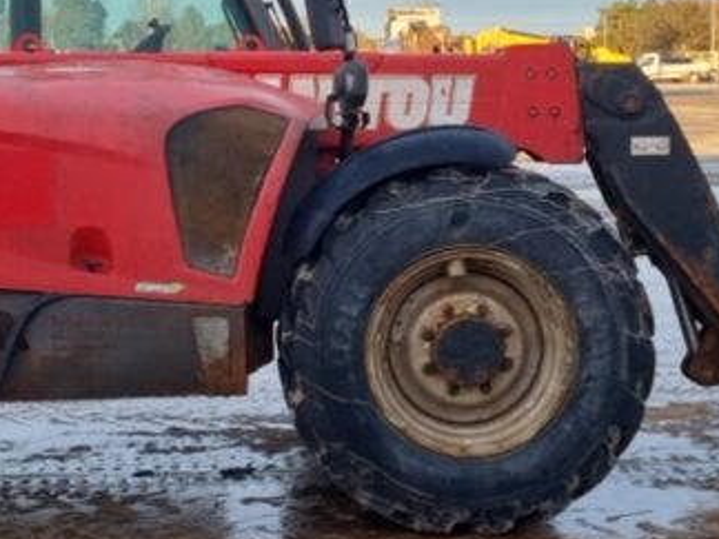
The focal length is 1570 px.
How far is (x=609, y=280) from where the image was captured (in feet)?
14.6

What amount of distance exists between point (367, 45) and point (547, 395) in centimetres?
246

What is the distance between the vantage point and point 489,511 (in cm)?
445

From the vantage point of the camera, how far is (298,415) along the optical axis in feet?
14.5

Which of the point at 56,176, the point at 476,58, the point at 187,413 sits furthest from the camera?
the point at 187,413

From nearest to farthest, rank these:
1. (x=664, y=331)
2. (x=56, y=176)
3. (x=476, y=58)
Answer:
1. (x=56, y=176)
2. (x=476, y=58)
3. (x=664, y=331)

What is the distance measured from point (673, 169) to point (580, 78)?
1.38 feet

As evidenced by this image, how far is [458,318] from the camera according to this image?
4477 mm

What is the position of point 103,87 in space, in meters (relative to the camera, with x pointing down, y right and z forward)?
(-0.51, -0.71, 4.32)

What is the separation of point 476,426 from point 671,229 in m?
1.07

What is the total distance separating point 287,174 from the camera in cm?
439

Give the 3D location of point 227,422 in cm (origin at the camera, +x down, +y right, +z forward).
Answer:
(60, -52, 619)

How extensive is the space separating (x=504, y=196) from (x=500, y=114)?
617 mm

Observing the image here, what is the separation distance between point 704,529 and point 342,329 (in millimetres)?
1282

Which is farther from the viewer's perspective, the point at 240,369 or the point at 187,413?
the point at 187,413

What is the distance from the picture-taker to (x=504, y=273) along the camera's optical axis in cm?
450

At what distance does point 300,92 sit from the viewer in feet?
16.0

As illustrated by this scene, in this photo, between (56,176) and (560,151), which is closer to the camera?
(56,176)

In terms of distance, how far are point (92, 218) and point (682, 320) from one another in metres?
2.11

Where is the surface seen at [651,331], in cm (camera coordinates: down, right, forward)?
(18, 83, 450)

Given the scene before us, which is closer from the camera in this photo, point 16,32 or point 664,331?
point 16,32

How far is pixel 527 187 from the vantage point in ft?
14.8

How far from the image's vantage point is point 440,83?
499 centimetres
